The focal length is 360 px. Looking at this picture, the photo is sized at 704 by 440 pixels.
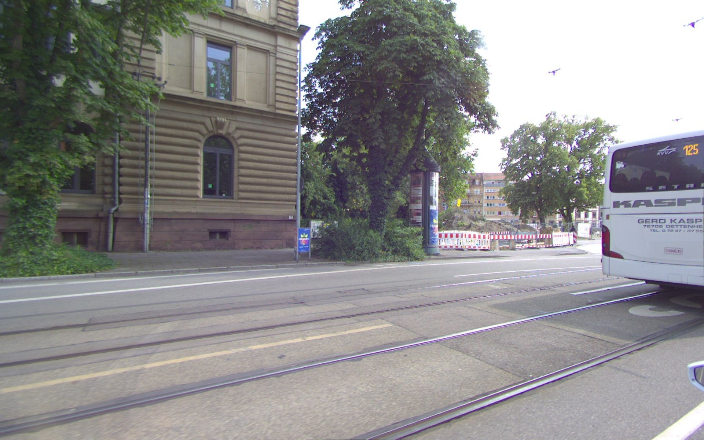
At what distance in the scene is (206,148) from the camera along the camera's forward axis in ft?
58.7

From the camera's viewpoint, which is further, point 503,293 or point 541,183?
point 541,183

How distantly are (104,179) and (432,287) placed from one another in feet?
48.7

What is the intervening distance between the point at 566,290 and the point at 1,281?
13.3 metres

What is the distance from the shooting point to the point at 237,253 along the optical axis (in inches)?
603

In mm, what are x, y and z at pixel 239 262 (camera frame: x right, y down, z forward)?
(-4038, 1330, 12638)

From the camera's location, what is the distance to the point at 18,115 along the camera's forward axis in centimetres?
993

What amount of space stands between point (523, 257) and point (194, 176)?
51.8 feet

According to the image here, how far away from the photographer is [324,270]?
11.3 metres

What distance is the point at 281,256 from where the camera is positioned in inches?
574

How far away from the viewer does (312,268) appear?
11.7 meters

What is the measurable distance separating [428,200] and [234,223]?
31.9 feet

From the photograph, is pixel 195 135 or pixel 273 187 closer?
pixel 195 135

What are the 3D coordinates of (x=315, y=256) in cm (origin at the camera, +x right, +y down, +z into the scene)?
(-155, 131, 1447)

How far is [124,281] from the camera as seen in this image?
900 centimetres

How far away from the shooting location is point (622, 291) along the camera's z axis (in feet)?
26.1

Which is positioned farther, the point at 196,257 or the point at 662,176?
the point at 196,257

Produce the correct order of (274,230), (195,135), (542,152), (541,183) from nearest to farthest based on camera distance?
(195,135), (274,230), (542,152), (541,183)

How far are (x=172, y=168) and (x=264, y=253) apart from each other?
6.05m

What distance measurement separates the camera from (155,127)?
53.4 ft

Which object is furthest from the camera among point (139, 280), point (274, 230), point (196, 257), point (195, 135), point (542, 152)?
point (542, 152)

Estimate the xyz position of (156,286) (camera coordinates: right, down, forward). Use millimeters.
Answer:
(-4459, 1381, 8132)

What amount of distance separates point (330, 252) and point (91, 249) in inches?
341
